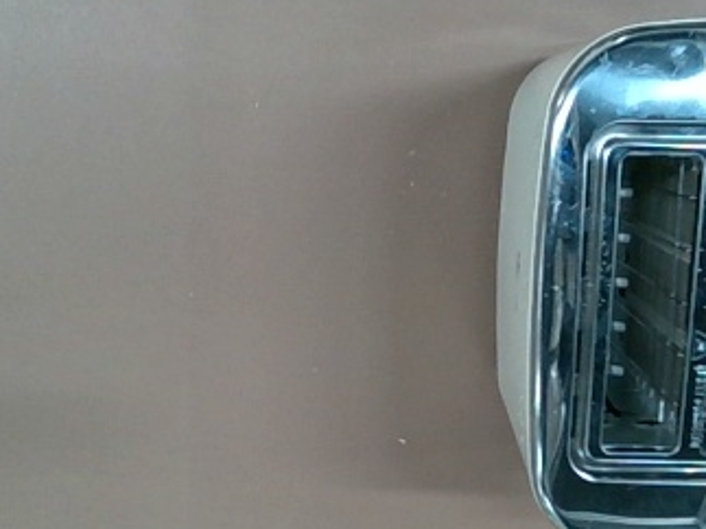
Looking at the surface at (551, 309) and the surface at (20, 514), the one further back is the surface at (20, 514).
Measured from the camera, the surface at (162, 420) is 593 mm away.
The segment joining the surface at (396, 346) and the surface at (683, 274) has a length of 230 mm.
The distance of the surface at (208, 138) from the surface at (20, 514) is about 306 mm.
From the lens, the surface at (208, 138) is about 560 mm away.
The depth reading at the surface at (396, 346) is 574 mm.
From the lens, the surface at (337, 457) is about 589 mm away.
